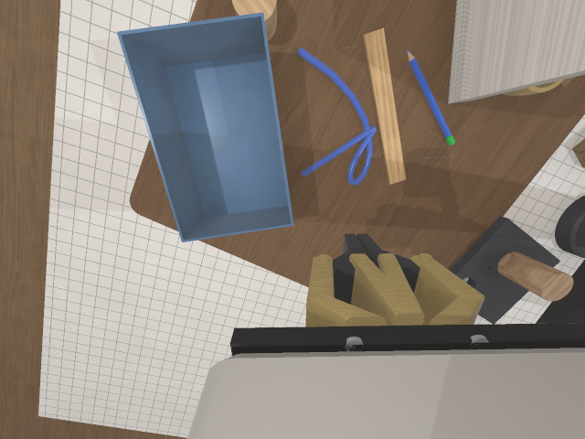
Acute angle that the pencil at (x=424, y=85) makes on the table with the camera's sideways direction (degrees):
53
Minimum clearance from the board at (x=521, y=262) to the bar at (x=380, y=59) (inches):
5.6
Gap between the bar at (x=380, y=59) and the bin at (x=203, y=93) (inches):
3.9
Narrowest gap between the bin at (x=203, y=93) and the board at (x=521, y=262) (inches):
9.6
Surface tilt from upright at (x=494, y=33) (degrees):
0
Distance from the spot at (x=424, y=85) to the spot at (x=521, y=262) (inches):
9.8
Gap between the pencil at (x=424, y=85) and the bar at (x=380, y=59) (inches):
0.8
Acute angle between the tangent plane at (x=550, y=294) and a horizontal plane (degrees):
0
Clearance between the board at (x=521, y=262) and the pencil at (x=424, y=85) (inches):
5.0
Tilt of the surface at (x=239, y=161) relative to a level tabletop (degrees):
0
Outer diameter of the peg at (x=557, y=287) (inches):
1.4
